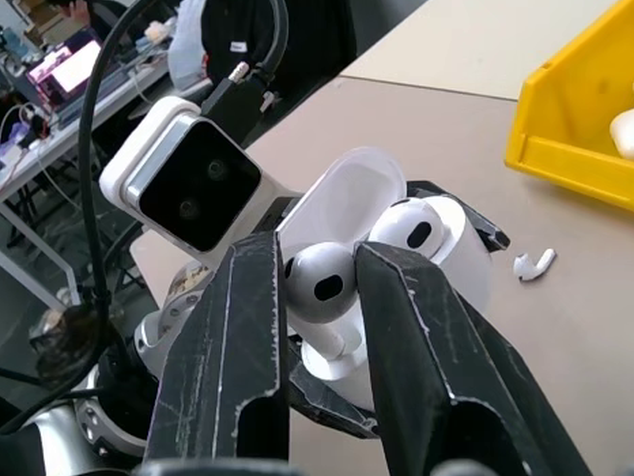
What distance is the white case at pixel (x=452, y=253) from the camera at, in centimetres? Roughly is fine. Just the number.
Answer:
14
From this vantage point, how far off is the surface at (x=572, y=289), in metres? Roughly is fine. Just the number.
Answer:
0.33
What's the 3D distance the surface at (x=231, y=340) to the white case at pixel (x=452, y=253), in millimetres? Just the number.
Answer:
83
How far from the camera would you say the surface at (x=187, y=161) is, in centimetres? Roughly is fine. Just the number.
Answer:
19
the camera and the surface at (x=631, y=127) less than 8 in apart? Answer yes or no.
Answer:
no
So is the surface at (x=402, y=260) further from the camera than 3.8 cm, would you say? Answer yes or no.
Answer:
yes
